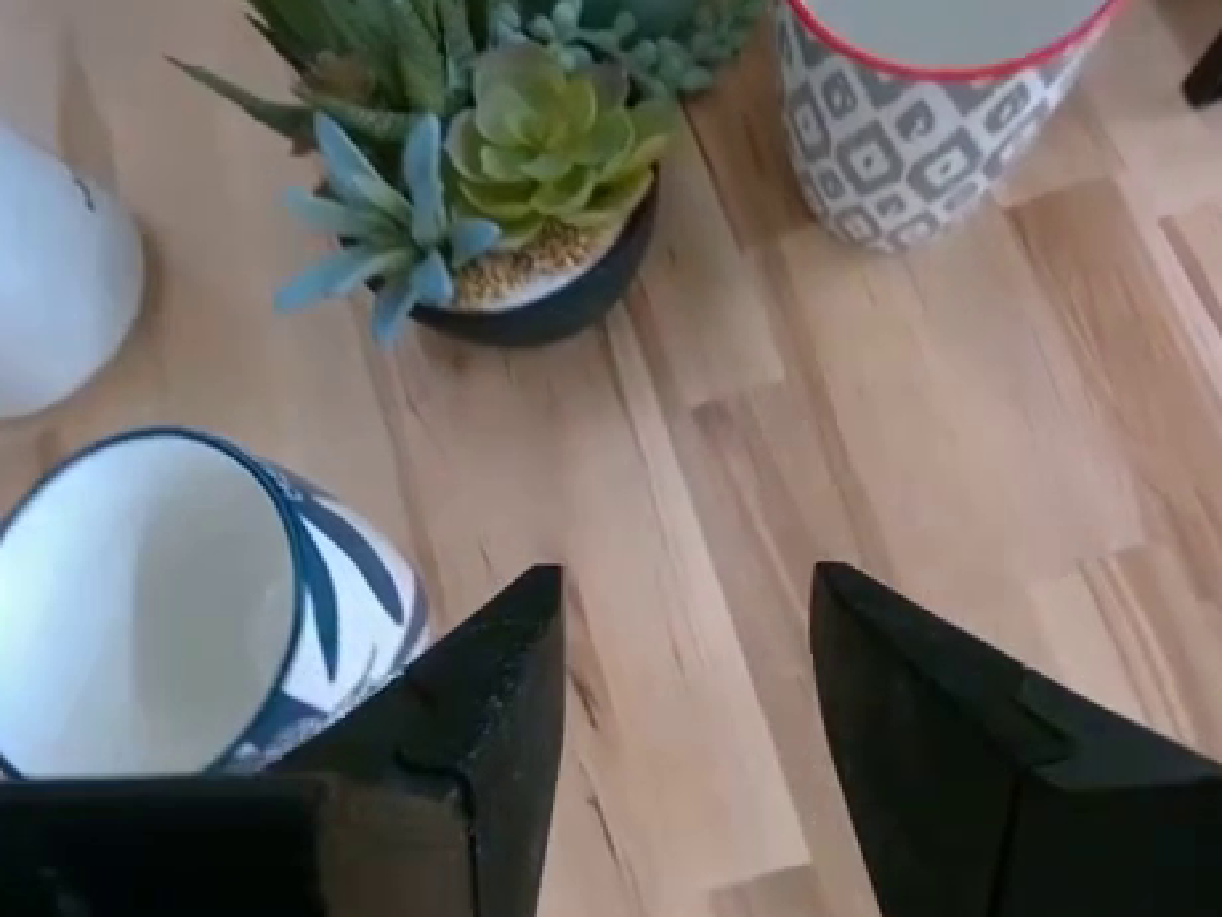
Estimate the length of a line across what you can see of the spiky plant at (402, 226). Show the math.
Real size ≈ 5.4 cm
Opposite edges: (298, 213), (499, 239)
Size in pixels = √((499 − 298)² + (239 − 213)²) = 203 px
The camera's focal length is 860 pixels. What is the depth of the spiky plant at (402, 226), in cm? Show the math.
Distance = focal length × real size ÷ size in pixels = 860 × 5.4 ÷ 203 = 22.9 cm
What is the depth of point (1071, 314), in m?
0.280
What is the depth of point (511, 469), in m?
0.296
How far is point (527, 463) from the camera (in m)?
0.296
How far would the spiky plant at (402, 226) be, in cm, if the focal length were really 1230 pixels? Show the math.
Distance = focal length × real size ÷ size in pixels = 1230 × 5.4 ÷ 203 = 32.7 cm
